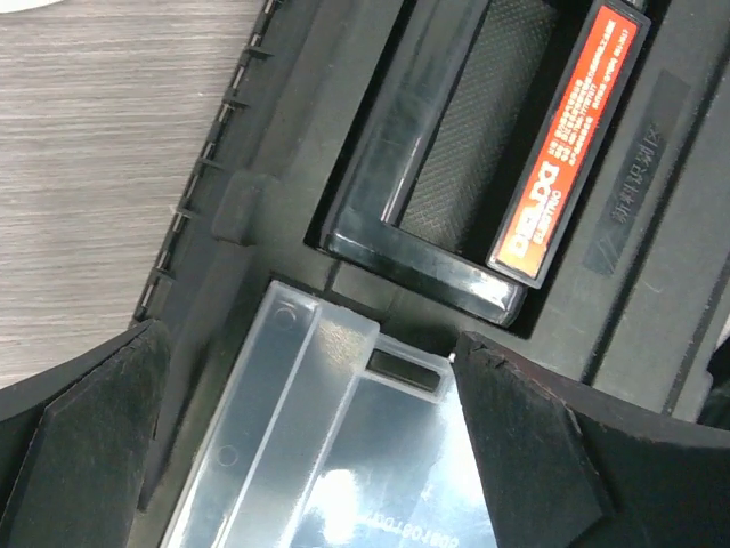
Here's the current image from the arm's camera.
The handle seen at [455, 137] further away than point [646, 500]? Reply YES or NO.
YES
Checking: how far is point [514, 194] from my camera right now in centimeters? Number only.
15.8
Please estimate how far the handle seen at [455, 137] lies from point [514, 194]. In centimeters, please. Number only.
2.6
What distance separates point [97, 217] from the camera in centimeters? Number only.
30.6
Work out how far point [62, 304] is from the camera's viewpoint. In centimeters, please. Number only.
30.5
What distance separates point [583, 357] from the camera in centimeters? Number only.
16.3
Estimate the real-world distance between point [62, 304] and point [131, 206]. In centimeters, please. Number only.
7.9
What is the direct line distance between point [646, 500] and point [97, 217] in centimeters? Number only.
32.6
